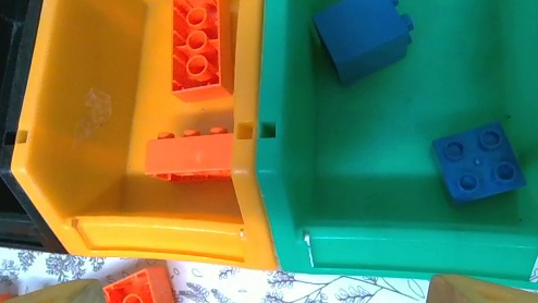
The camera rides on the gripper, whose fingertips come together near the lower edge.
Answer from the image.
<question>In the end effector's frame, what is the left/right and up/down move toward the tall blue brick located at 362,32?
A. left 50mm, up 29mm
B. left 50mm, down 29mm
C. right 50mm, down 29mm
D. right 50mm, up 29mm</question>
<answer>D.</answer>
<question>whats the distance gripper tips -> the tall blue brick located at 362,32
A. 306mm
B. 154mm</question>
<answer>B.</answer>
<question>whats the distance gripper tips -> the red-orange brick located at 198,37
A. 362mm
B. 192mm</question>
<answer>B.</answer>
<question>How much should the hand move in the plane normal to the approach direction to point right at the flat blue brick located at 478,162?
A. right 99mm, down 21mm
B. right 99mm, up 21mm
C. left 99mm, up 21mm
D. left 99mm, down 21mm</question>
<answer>A.</answer>
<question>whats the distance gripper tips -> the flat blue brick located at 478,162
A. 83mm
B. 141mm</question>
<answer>B.</answer>
